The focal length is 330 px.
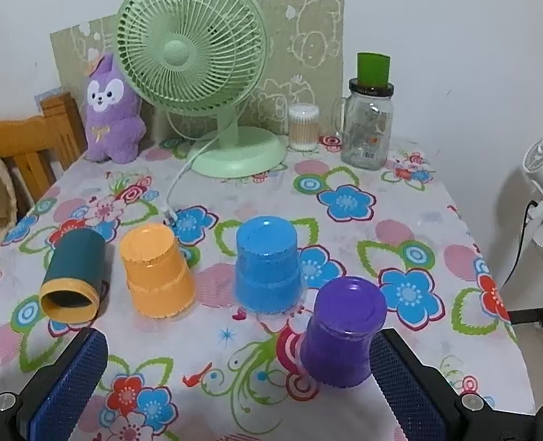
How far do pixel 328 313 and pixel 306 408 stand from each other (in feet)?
0.297

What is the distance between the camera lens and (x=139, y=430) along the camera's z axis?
0.216 metres

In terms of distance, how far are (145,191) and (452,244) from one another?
46.3 centimetres

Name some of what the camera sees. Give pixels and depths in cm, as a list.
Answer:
- purple cup [342, 333]: 20.9 cm

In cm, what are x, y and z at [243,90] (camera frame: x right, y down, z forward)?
(-3.5, -17.8, 42.6)

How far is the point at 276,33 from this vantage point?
53.7 cm

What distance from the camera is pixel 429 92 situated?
0.580 metres

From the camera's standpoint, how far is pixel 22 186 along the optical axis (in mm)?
749

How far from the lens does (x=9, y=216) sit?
69.5 cm

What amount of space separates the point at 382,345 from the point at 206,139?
547mm

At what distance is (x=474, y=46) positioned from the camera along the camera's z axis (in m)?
0.506

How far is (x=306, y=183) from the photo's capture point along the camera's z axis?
503 millimetres

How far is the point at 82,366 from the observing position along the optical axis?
0.274 feet

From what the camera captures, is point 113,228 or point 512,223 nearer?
point 113,228

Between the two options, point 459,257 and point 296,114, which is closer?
point 459,257

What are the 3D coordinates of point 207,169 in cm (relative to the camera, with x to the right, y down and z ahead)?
(-10.4, -8.5, 53.0)

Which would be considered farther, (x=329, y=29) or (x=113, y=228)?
(x=329, y=29)

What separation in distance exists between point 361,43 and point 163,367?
23.74 inches
